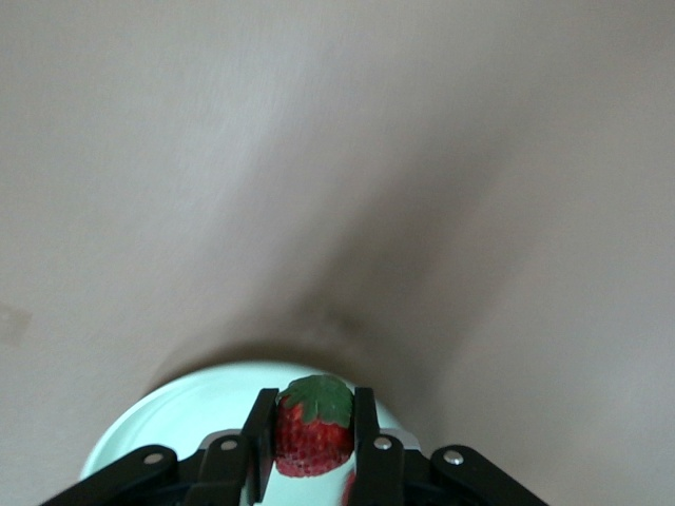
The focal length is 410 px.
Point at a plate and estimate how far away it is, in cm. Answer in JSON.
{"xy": [179, 423], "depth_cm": 24.2}
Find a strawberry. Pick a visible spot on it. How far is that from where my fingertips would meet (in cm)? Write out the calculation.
Where the fingertips would meet: pixel (315, 412), depth: about 16.4 cm
Strawberry: pixel (312, 433), depth: about 13.3 cm
Forward = object depth - fingertip depth = 13.3 - 16.4 = -3.1 cm
Right of the fingertips: about 0.1 cm
Down from the fingertips: about -0.5 cm
Total distance = sqrt(forward^2 + right^2 + down^2) = sqrt((-3.1)^2 + 0.1^2 + (-0.5)^2) = 3.1 cm
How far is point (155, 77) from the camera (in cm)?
20.4
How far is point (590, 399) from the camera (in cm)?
26.8
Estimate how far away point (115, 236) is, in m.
0.22
